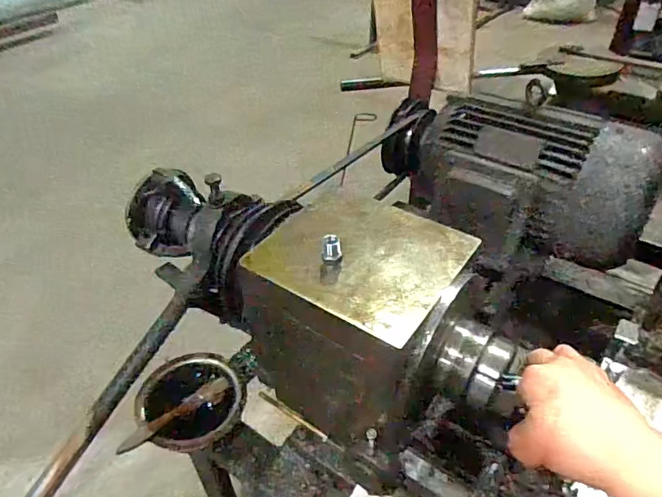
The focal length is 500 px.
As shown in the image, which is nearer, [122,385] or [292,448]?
[122,385]

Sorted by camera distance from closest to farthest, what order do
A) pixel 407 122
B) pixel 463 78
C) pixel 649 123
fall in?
1. pixel 407 122
2. pixel 463 78
3. pixel 649 123

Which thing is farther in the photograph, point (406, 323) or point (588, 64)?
point (588, 64)

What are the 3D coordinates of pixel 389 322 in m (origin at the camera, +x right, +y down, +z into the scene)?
(0.046, 0.059, 0.394)

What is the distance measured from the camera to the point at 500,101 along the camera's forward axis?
2.334 feet

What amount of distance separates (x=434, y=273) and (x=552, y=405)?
14.0 centimetres

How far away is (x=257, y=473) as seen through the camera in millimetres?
626

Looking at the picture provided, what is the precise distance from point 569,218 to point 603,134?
11.5cm

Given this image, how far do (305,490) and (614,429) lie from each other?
1.317 ft

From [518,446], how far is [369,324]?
0.139 meters

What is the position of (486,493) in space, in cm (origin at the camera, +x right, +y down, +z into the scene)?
(13.7, 21.6, 43.8)

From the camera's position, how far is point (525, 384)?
364 mm

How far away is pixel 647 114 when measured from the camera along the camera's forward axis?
42.27 inches

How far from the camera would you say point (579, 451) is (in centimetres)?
31.6

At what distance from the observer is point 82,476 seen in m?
1.204

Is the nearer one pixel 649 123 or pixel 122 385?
pixel 122 385

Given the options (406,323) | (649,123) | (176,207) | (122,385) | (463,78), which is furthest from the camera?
(649,123)

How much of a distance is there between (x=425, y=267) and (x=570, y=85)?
94.1 cm

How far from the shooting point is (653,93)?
1.097 metres

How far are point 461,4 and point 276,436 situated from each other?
0.724 meters

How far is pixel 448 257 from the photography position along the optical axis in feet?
1.469

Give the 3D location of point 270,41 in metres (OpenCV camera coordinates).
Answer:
(-0.270, -0.933, 2.238)

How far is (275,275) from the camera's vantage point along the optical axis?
1.408ft
